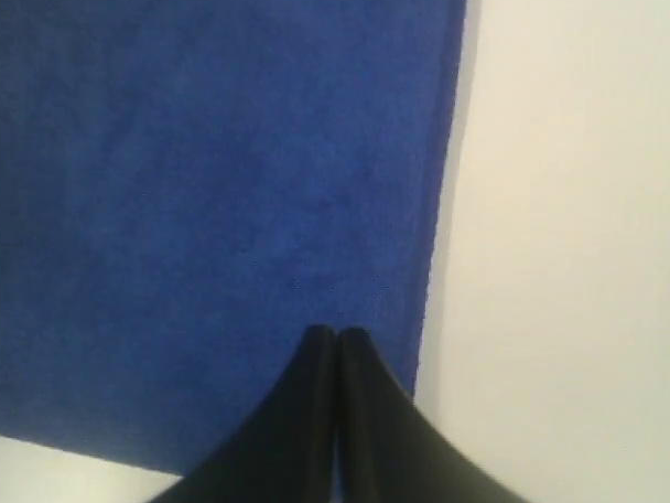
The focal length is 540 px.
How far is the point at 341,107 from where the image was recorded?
0.162 m

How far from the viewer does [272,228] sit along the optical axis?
17.0 centimetres

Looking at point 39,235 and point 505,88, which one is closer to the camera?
point 505,88

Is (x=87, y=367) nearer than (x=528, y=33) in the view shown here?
No

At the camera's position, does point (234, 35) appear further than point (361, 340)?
Yes

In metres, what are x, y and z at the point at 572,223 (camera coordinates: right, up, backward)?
(0.068, 0.008, -0.157)

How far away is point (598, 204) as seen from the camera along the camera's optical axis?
0.510ft

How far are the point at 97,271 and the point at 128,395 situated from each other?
42 mm

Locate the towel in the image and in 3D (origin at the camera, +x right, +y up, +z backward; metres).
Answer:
(204, 150), at (-0.041, 0.032, -0.171)

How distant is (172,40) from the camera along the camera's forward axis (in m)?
0.168

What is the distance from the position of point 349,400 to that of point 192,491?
31 millimetres

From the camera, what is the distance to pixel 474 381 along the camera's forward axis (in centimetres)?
16.7

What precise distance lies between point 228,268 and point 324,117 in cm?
5.6

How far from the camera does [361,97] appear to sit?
6.34 inches

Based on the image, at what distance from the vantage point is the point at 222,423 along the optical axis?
0.588ft

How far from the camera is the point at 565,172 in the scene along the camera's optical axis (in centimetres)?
15.6

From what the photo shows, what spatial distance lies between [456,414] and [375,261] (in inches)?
2.07

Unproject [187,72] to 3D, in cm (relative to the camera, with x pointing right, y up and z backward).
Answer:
(-4.6, 5.6, -16.8)
